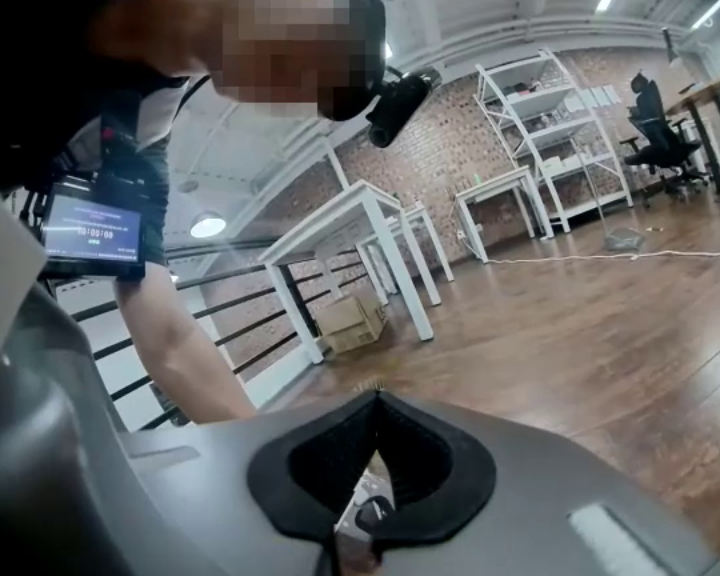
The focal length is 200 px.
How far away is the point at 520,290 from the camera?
2.750 ft

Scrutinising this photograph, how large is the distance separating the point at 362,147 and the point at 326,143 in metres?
0.537

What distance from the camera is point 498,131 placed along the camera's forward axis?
1.770m

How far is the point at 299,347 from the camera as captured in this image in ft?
4.346

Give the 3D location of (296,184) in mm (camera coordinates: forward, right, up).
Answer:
(3128, -1067, 1710)

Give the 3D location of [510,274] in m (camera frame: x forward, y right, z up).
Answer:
(1.148, 1.007, 0.105)

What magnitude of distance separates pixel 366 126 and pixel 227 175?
234.1 centimetres

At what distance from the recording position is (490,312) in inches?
31.45

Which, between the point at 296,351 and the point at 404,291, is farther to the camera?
the point at 296,351

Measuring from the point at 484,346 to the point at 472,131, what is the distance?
2712 millimetres

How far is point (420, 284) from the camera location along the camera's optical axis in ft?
7.526

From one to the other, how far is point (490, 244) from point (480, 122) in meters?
1.591

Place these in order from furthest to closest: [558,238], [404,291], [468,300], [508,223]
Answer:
[508,223] → [558,238] → [468,300] → [404,291]

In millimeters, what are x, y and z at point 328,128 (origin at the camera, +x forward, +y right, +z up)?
(2616, -514, 2393)

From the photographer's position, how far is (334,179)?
284.8 centimetres

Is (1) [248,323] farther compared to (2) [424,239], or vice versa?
(2) [424,239]

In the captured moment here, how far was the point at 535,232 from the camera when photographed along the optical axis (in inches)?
74.47

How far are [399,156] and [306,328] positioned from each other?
2457 millimetres

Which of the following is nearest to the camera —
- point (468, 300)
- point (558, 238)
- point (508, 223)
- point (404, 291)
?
point (404, 291)

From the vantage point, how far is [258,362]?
1.164 meters

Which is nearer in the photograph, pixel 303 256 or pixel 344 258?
pixel 303 256

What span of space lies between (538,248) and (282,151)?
346.8cm

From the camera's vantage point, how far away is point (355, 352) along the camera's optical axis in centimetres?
115.1
